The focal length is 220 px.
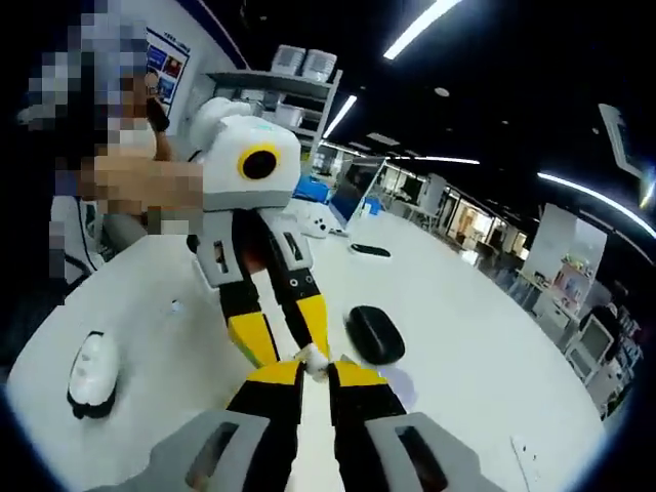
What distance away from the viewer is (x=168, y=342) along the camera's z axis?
16.0 cm

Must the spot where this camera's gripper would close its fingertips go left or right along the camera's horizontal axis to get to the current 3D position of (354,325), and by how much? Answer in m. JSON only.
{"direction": "right", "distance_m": 0.031}

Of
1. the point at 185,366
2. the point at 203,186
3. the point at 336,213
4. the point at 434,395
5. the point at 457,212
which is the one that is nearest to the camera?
the point at 203,186

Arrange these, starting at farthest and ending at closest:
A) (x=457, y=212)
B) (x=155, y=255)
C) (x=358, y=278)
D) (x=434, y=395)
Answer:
(x=457, y=212) > (x=358, y=278) > (x=155, y=255) > (x=434, y=395)

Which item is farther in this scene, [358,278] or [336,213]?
[336,213]

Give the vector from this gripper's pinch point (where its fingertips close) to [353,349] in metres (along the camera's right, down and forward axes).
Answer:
(0.027, 0.048, 0.106)

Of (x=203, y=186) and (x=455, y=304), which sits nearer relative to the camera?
(x=203, y=186)

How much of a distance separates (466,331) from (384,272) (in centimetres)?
22.5

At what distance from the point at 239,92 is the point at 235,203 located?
356.7cm

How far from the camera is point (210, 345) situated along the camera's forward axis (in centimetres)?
17.9

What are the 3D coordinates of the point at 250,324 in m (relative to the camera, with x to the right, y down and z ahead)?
(-0.041, 0.039, 0.122)

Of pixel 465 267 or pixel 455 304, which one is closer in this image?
pixel 455 304

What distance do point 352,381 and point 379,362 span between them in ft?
0.495

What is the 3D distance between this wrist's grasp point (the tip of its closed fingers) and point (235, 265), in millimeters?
84

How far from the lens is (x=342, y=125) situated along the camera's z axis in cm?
485.6

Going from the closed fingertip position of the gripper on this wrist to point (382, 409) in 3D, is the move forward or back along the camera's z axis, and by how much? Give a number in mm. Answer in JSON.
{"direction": "back", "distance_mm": 67}

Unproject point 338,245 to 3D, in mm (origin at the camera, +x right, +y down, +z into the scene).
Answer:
(48, -36, 539)

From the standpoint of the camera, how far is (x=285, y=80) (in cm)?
157.2

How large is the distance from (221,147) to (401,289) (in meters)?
0.395

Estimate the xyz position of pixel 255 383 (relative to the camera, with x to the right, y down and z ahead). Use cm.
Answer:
(-2.6, 5.1, 7.5)

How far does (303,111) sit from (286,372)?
240.6 centimetres

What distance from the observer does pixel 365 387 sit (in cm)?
7.7

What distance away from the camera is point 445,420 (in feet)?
0.500

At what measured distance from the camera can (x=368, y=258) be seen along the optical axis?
1.696 ft

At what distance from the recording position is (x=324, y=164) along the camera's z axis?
507.5 cm

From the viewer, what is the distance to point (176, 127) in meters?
1.500

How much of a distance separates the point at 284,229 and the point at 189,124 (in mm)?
2492
